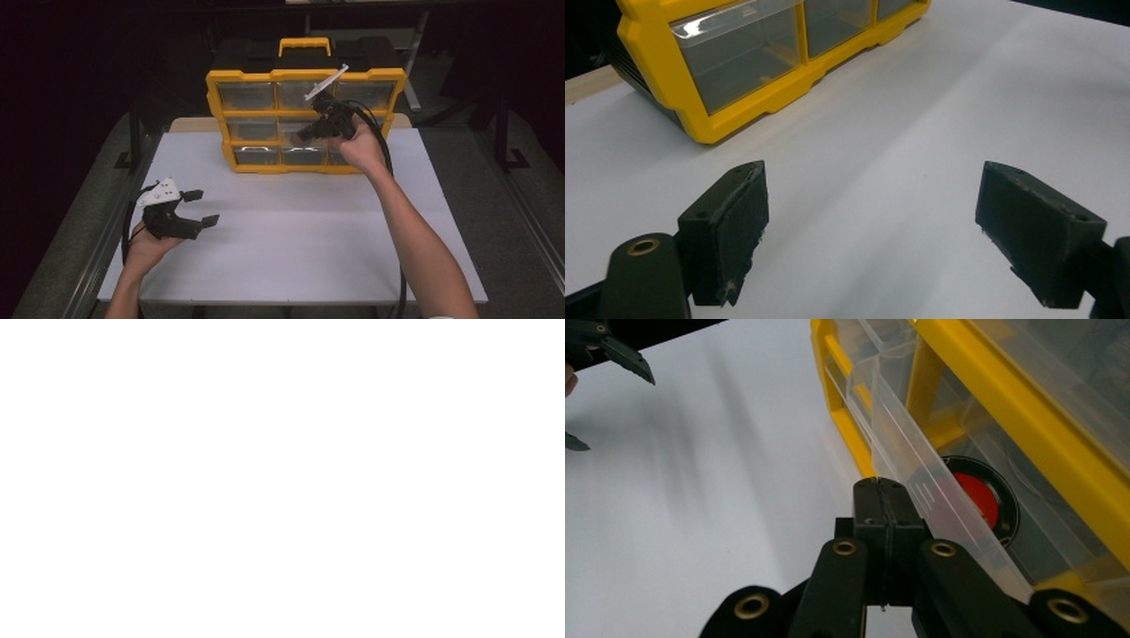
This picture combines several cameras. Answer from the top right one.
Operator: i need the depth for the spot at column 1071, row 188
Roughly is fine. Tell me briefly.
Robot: It's roughly 25 cm from the lens.
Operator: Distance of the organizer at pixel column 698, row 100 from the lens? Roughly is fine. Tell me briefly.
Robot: Maybe 22 cm.
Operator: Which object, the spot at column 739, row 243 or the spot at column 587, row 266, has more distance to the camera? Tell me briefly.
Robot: Farther: the spot at column 587, row 266
